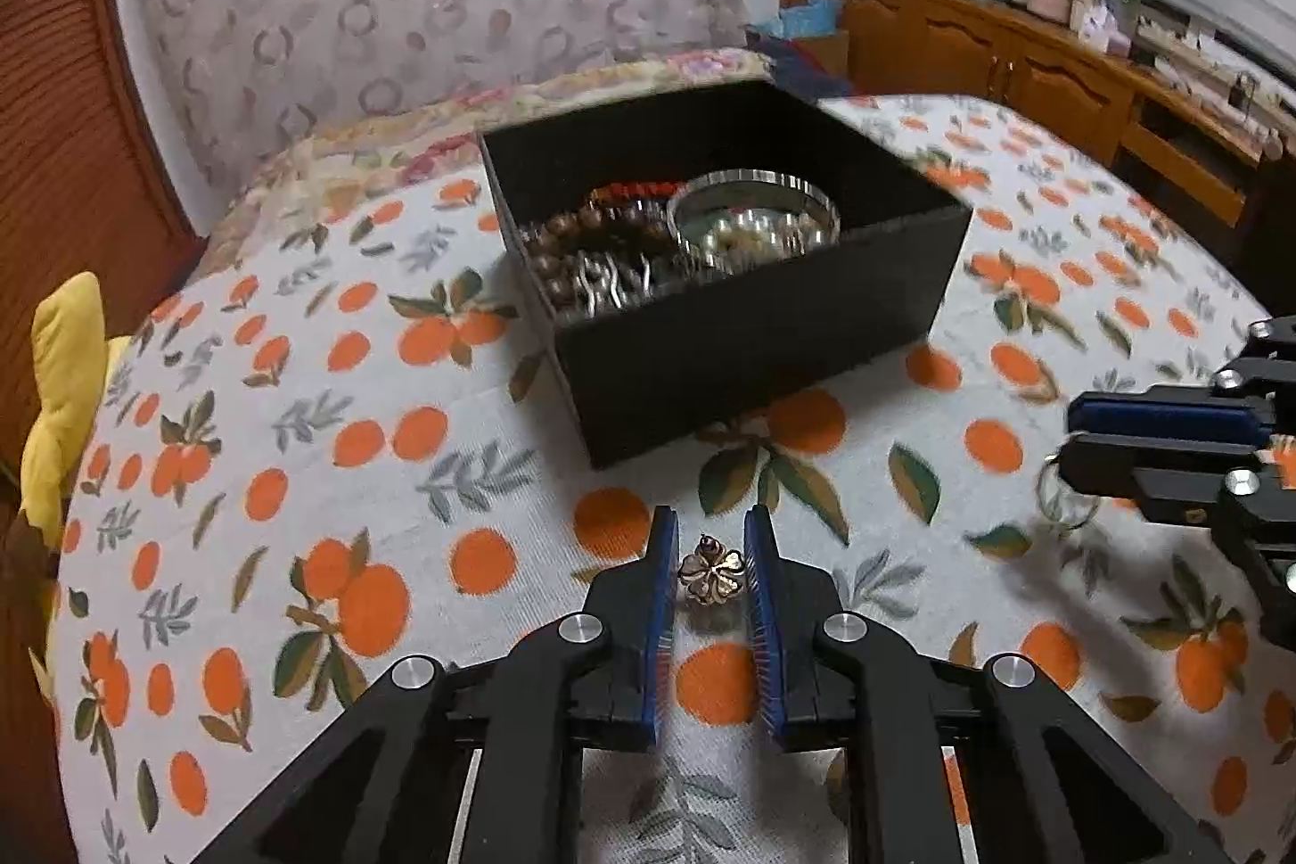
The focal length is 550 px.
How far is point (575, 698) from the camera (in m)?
0.069
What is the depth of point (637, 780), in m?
0.100
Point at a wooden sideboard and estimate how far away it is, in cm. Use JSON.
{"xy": [918, 39], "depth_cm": 136.2}
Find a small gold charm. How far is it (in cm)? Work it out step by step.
Pixel: (710, 570)
Endpoints: (698, 602), (726, 547)
Apparent size = sqrt((726 - 698)**2 + (602 - 547)**2) = 62 px
Actual size ~ 1.5 cm
Depth = focal length * actual size / apparent size = 550 * 1.5 / 62 = 13.3 cm
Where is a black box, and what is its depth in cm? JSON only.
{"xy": [670, 365], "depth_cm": 13.4}
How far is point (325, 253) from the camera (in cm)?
23.1
